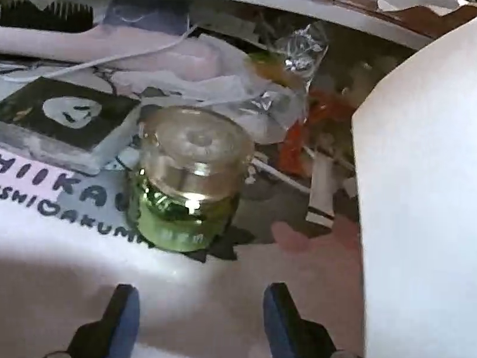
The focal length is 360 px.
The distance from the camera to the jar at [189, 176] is 130 mm.
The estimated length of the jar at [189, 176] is 61 mm.
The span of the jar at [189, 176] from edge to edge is 41 mm.
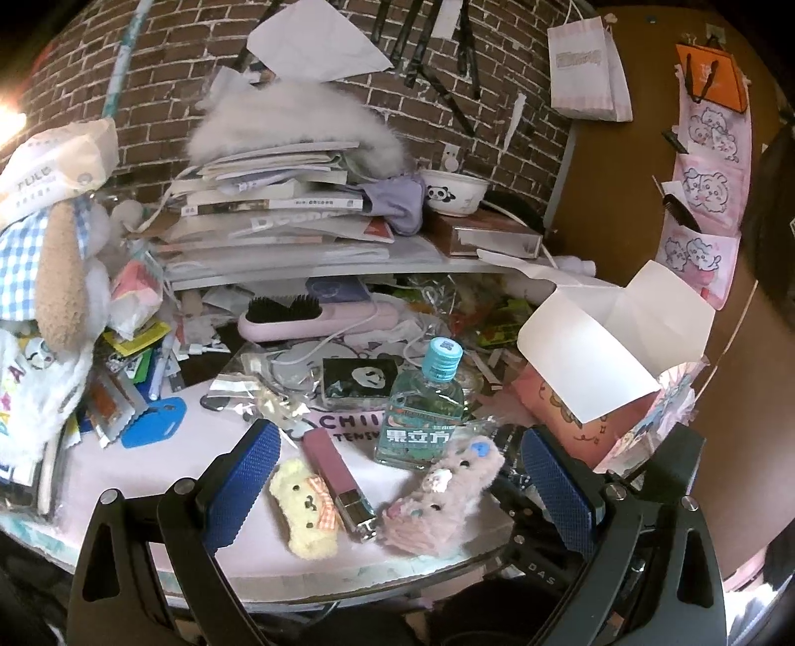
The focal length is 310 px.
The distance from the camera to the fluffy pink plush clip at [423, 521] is 159 mm.
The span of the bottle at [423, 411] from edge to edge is 50 mm.
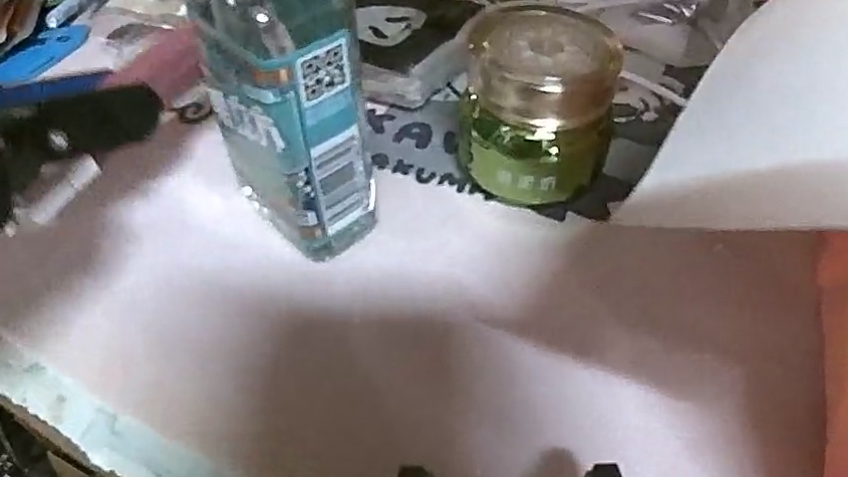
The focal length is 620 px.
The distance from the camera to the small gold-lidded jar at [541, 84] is 155 mm.
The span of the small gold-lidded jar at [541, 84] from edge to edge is 41 mm.
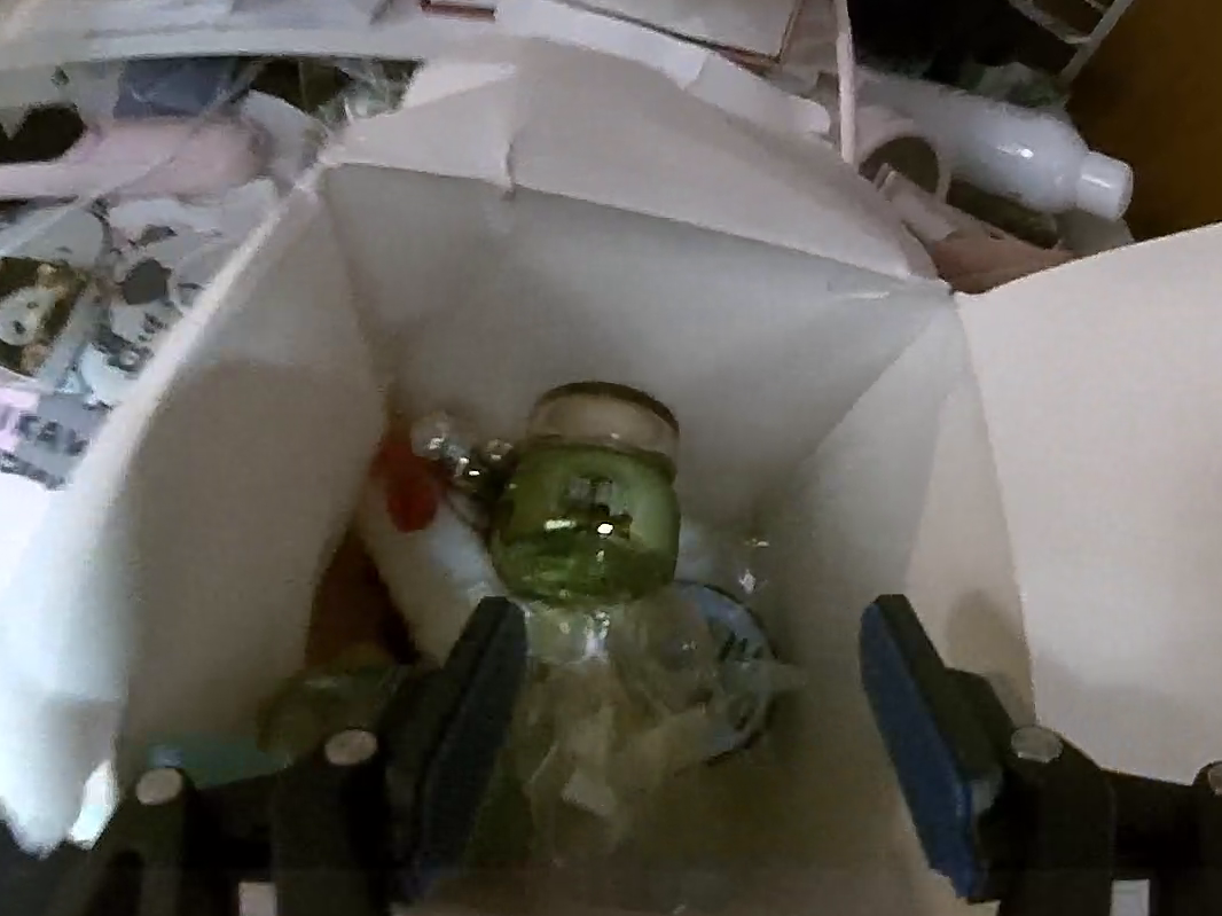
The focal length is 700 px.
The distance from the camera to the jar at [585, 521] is 164 mm.
